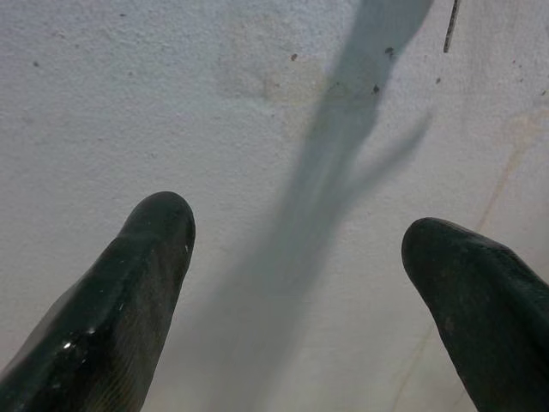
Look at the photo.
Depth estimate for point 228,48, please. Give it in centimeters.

approximately 19.4 cm

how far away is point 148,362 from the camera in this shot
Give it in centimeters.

approximately 7.3 cm

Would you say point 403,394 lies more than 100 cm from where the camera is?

no

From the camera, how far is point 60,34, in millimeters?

approximately 167 mm

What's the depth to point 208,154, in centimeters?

approximately 22.5 cm

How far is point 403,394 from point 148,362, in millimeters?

approximately 578 mm

